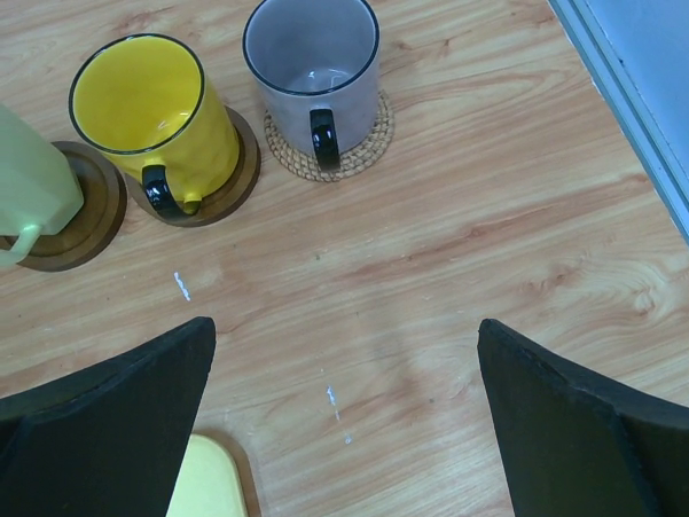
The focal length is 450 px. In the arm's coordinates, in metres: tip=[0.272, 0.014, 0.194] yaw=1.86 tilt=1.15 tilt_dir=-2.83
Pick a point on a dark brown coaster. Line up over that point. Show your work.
Dark brown coaster: at (218, 205)
Spot straight below the gripper: (365, 368)
Offset right in the image: about -0.114 m
Offset up in the image: about 0.124 m
Image right, in the arm's axes = (cos(yaw), sin(yaw)) = (cos(1.86), sin(1.86)) = (-0.285, 0.958)
Image up, in the arm's axes = (-sin(yaw), cos(yaw)) = (-0.958, -0.285)
Move = offset right * image right + offset up * image up = -0.114 * (-0.285, 0.958) + 0.124 * (-0.958, -0.285) = (-0.086, -0.145) m
Target = tip + move = (0.272, 0.014) + (-0.086, -0.145) = (0.186, -0.131) m
Length of the move = sqrt((-0.086)^2 + (-0.145)^2) = 0.169 m
Lined up before moving (within 0.02 m)? 0.169 >= 0.02, so no
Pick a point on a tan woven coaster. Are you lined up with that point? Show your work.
Tan woven coaster: at (358, 159)
Spot straight below the gripper: (365, 368)
Offset right in the image: about -0.006 m
Offset up in the image: about 0.163 m
Image right, in the arm's axes = (cos(yaw), sin(yaw)) = (cos(1.86), sin(1.86)) = (-0.285, 0.958)
Image up, in the arm's axes = (-sin(yaw), cos(yaw)) = (-0.958, -0.285)
Move = offset right * image right + offset up * image up = -0.006 * (-0.285, 0.958) + 0.163 * (-0.958, -0.285) = (-0.154, -0.052) m
Target = tip + move = (0.272, 0.014) + (-0.154, -0.052) = (0.118, -0.038) m
Length of the move = sqrt((-0.154)^2 + (-0.052)^2) = 0.163 m
Lined up (within 0.02 m)? 0.163 >= 0.02, so no
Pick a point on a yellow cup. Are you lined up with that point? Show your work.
Yellow cup: at (143, 102)
Spot straight below the gripper: (365, 368)
Offset right in the image: about -0.162 m
Offset up in the image: about 0.188 m
Image right, in the arm's axes = (cos(yaw), sin(yaw)) = (cos(1.86), sin(1.86)) = (-0.285, 0.958)
Image up, in the arm's axes = (-sin(yaw), cos(yaw)) = (-0.958, -0.285)
Move = offset right * image right + offset up * image up = -0.162 * (-0.285, 0.958) + 0.188 * (-0.958, -0.285) = (-0.134, -0.209) m
Target = tip + move = (0.272, 0.014) + (-0.134, -0.209) = (0.138, -0.195) m
Length of the move = sqrt((-0.134)^2 + (-0.209)^2) = 0.248 m
Lined up (within 0.02 m)? 0.248 >= 0.02, so no
